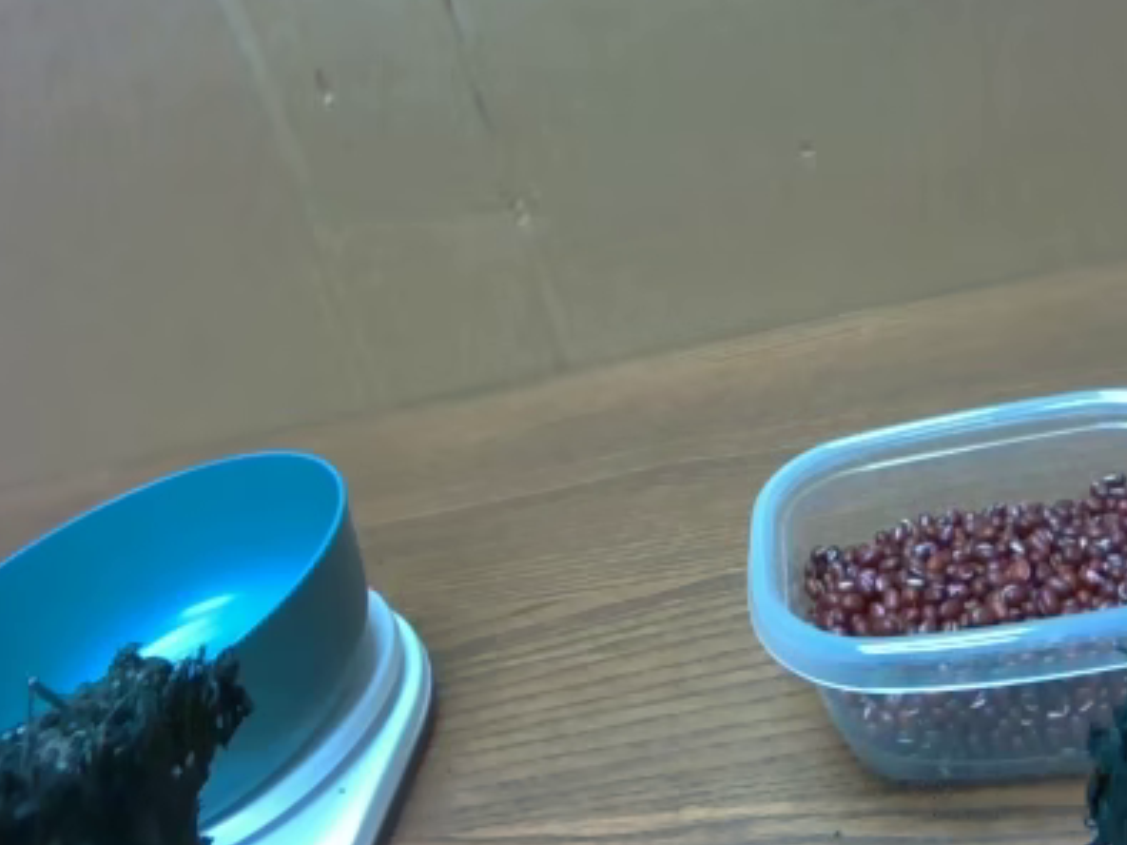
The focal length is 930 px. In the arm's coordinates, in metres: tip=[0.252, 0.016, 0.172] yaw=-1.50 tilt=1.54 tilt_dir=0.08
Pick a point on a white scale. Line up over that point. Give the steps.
White scale: pixel (295, 835)
Spot straight below the gripper: below the picture
Gap right in the picture: about -0.174 m
Gap up in the picture: about 0.137 m
Picture right, in the arm's axes = (cos(yaw), sin(yaw)) = (cos(-1.50), sin(-1.50)) = (0.071, -0.997)
Picture up, in the arm's axes = (-sin(yaw), cos(yaw)) = (0.997, 0.071)
Move = gap right * picture right + gap up * picture up = -0.174 * (0.071, -0.997) + 0.137 * (0.997, 0.071) = (0.124, 0.183) m
Target = tip + move = (0.252, 0.016) + (0.124, 0.183) = (0.376, 0.199) m
Length of the move = sqrt(0.124^2 + 0.183^2) = 0.221 m
Lined up to begin with (within 0.02 m)? 0.221 >= 0.02, so no
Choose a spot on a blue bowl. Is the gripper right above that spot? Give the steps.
Blue bowl: pixel (212, 560)
Spot straight below the gripper: below the picture
Gap right in the picture: about -0.242 m
Gap up in the picture: about 0.254 m
Picture right, in the arm's axes = (cos(yaw), sin(yaw)) = (cos(-1.50), sin(-1.50)) = (0.071, -0.997)
Picture up, in the arm's axes = (-sin(yaw), cos(yaw)) = (0.997, 0.071)
Move = gap right * picture right + gap up * picture up = -0.242 * (0.071, -0.997) + 0.254 * (0.997, 0.071) = (0.236, 0.259) m
Target = tip + move = (0.252, 0.016) + (0.236, 0.259) = (0.488, 0.275) m
Length of the move = sqrt(0.236^2 + 0.259^2) = 0.350 m
Lined up (within 0.02 m)? 0.350 >= 0.02, so no
